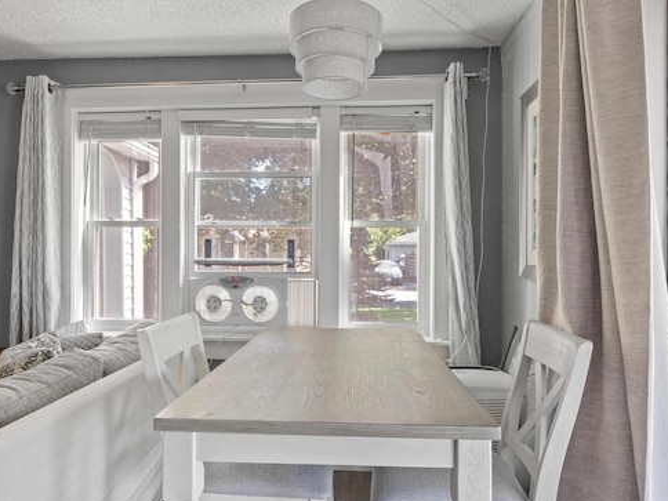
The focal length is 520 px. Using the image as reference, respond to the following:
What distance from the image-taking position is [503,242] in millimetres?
3131

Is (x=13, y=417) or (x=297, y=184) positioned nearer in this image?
(x=13, y=417)

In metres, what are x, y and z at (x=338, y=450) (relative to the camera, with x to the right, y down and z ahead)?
(0.01, 0.45, 1.18)

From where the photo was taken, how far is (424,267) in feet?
10.8

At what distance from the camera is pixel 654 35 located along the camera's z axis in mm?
1644

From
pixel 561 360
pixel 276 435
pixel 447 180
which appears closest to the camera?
pixel 276 435

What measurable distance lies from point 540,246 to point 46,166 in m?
2.83

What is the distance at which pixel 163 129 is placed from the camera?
10.8 ft

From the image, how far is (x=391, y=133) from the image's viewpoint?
10.6ft

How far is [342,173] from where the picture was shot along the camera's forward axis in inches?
128

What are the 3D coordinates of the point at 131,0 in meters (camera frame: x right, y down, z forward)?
(-1.00, -1.23, 2.56)

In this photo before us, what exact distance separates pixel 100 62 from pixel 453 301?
265cm

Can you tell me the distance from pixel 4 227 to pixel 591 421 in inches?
136

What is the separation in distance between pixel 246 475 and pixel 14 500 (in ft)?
1.87

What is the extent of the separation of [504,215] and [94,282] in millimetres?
2644

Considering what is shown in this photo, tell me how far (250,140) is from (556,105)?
202 cm

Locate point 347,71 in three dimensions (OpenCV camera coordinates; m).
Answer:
(0.04, -0.53, 1.56)

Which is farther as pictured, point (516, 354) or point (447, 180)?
point (447, 180)

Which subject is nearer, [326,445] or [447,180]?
[326,445]

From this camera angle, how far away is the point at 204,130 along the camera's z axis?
130 inches

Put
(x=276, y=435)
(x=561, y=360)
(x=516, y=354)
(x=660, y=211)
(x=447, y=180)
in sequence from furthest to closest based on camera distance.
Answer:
(x=447, y=180), (x=516, y=354), (x=660, y=211), (x=561, y=360), (x=276, y=435)

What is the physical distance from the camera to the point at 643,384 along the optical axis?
1.36 m

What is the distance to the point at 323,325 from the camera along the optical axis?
3.23m
